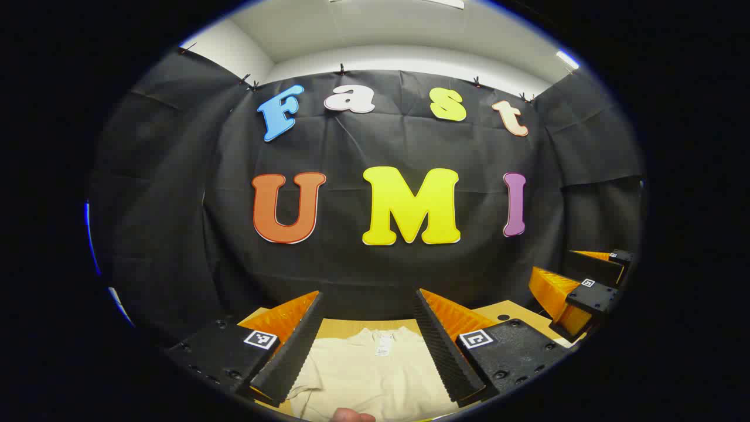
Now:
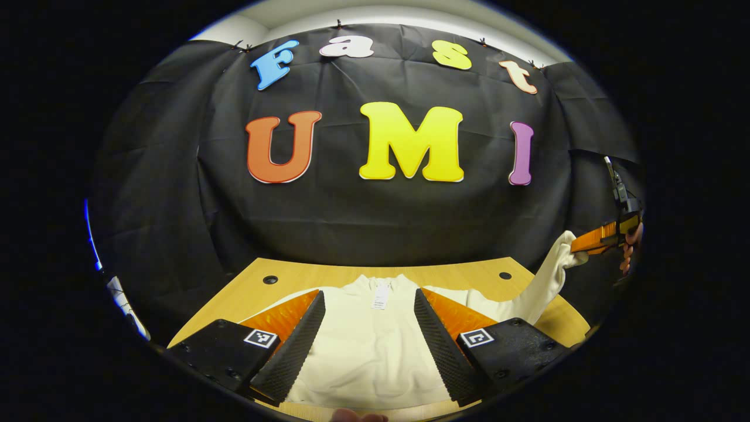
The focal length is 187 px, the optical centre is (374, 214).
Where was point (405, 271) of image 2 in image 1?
[406, 324]
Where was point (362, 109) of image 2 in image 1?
[365, 174]
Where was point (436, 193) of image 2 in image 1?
[435, 254]
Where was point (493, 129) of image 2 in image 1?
[487, 184]
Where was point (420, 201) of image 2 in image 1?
[421, 262]
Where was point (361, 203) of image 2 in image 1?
[364, 265]
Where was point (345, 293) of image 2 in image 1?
[349, 343]
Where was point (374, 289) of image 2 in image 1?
[377, 340]
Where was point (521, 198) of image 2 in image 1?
[516, 244]
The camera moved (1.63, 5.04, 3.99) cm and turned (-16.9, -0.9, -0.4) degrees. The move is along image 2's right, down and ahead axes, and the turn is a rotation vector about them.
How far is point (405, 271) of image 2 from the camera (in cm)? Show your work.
Match in image 1: (406, 324)
Lens distortion: too large to triangulate
Estimated depth ~ 60.2 cm
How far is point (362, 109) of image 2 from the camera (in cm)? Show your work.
Match in image 1: (365, 174)
Lens distortion: too large to triangulate
Estimated depth ~ 51.3 cm
